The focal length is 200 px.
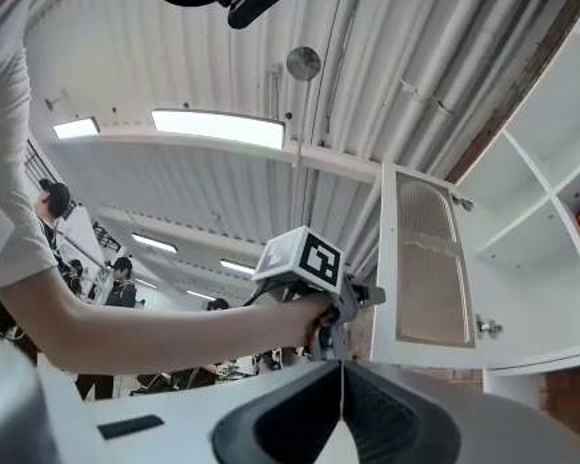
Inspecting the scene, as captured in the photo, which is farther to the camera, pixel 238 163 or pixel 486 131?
pixel 238 163

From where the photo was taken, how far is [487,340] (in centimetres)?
27.9

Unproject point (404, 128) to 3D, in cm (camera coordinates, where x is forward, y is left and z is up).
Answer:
(104.9, -65.3, 65.5)

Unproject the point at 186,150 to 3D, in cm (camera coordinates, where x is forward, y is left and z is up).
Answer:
(234.5, 124.8, 97.6)

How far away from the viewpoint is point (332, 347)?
0.208 metres

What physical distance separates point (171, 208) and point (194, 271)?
1635 mm

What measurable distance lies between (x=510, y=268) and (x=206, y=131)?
2027 mm

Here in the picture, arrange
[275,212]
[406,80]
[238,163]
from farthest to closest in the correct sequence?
[275,212] > [238,163] > [406,80]

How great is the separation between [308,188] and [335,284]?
2107mm

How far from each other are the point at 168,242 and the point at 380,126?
169.02 inches

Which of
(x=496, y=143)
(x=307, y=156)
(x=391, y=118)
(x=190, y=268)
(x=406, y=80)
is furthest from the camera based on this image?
(x=190, y=268)

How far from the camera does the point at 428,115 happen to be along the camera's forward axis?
0.970 m

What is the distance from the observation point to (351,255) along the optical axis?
7.894 feet

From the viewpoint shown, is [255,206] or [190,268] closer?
[255,206]

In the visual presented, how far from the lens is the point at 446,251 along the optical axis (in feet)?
1.418

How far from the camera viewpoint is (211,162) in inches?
93.45

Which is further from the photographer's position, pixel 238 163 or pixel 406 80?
pixel 238 163

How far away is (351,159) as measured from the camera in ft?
5.598

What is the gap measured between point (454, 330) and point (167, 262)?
221.90 inches

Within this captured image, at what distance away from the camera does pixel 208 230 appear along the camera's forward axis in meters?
3.703

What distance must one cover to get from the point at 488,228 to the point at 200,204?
11.037 ft

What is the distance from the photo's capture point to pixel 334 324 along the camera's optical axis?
8.49 inches

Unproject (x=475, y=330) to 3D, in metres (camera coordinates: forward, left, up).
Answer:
(0.300, -0.415, -0.217)
